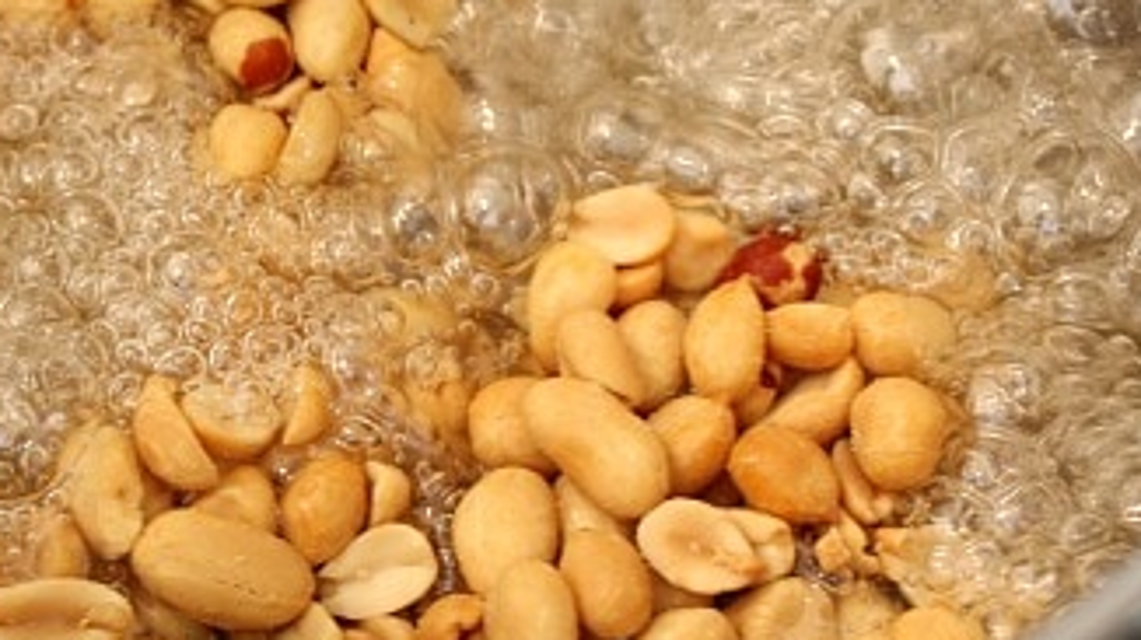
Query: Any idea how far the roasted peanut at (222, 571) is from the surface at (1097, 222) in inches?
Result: Around 3.9 inches.
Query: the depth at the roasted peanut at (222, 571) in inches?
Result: Around 13.9 inches.
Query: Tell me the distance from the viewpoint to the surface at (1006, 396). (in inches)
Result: Around 14.6 inches.
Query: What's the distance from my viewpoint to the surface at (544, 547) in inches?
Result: Around 14.2 inches.
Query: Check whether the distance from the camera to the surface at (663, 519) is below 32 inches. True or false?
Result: True.
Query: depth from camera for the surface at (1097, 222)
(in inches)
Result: Around 15.1 inches.
